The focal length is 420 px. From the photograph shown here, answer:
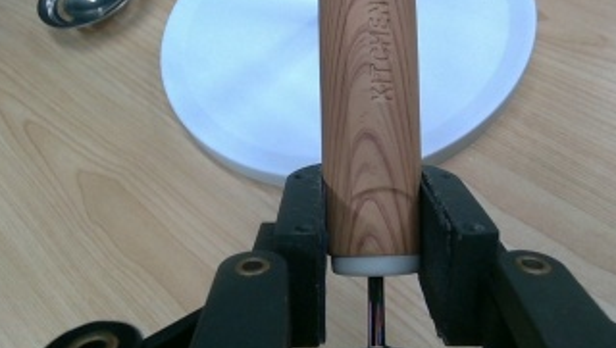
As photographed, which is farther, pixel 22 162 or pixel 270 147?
pixel 22 162

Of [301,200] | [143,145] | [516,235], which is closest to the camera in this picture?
[301,200]

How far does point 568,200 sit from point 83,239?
0.752 feet

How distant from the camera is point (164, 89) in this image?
0.24 metres

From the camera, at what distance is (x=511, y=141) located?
0.19 m

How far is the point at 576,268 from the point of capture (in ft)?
0.52

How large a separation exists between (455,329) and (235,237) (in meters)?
0.14

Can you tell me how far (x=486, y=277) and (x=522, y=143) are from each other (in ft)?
0.46

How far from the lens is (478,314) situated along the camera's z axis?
74mm

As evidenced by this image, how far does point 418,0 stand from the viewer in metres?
0.23

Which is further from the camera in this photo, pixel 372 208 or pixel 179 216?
pixel 179 216

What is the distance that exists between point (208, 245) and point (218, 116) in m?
0.07

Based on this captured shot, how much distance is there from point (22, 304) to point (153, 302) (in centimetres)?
6.6

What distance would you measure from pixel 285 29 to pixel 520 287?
0.21 metres

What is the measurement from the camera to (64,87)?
0.27m

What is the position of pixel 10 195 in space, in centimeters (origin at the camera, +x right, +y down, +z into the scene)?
(-16.0, 1.2, 24.0)

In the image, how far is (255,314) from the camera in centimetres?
6.1

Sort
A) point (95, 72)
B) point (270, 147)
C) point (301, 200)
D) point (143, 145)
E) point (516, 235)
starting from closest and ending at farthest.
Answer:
point (301, 200) < point (516, 235) < point (270, 147) < point (143, 145) < point (95, 72)

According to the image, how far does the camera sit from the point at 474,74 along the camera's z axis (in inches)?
7.88

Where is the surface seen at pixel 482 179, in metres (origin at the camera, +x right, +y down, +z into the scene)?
(0.080, 0.003, 0.185)

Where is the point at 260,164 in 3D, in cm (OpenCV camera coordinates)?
(-2.2, -0.4, 20.1)

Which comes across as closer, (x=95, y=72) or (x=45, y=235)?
(x=45, y=235)

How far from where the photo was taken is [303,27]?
238 millimetres
